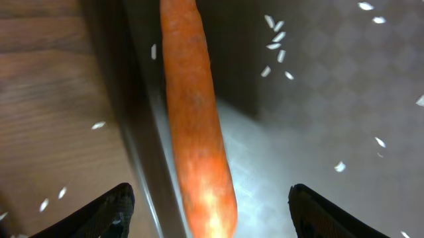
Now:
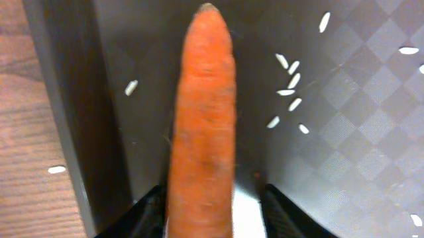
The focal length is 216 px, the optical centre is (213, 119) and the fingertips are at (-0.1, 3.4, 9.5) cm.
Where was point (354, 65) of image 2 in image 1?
[324, 20]
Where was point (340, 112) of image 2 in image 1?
[316, 60]
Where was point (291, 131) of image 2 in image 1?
[279, 78]
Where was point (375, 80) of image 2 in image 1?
[341, 32]
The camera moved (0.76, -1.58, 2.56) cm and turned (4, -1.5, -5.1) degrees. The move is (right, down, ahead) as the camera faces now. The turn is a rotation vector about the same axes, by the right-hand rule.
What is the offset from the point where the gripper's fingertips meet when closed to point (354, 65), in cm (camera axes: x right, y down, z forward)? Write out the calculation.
Same point in image 1: (324, 20)
Lens distortion: small
Corrected for the turn = (324, 20) rotated by (-4, 1.5, 5.1) degrees = (336, 47)
Shift in x = 336 − 354 = -18 px
Pixels from centre = 336 − 213 = 123 px
Depth = (focal length × move right − pixels from centre × move ahead) ÷ shift = (216 × 0.76 − 123 × 2.56) ÷ (-18) = (164.16 − 314.88) ÷ (-18) = -150.72 ÷ (-18) = 8.4 cm
Right of the camera = (x − centre x) × depth ÷ focal length = (354 − 213) × 8.4 ÷ 216 = 5.5 cm
Down from the camera = (y − centre y) × depth ÷ focal length = (65 − 119) × 8.4 ÷ 216 = -2.1 cm
Offset = (right, down, depth) − fingertips = (5.5, -2.1, 8.4) − (-0.1, 3.4, 9.5) = (5.6, -5.5, -1.1) cm
Between the fingers? no
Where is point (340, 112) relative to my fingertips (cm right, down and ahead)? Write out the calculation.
Same point in image 1: (316, 60)
Lens distortion: small
Corrected for the turn = (316, 60) rotated by (-4, 1.5, 5.1) degrees = (326, 85)
Shift in y = 85 − 112 = -27 px
Pixels from centre = 85 − 119 = -34 px
Depth = (focal length × move down − pixels from centre × move ahead) ÷ shift = (216 × (-1.58) − (-34) × 2.56) ÷ (-27) = (-341.28 − (-87.04)) ÷ (-27) = -254.24 ÷ (-27) = 9.4 cm
Right of the camera = (x − centre x) × depth ÷ focal length = (340 − 213) × 9.4 ÷ 216 = 5.5 cm
Down from the camera = (y − centre y) × depth ÷ focal length = (112 − 119) × 9.4 ÷ 216 = -0.3 cm
Offset = (right, down, depth) − fingertips = (5.5, -0.3, 9.4) − (-0.1, 3.4, 9.5) = (5.6, -3.7, -0.1) cm
Between the fingers? no
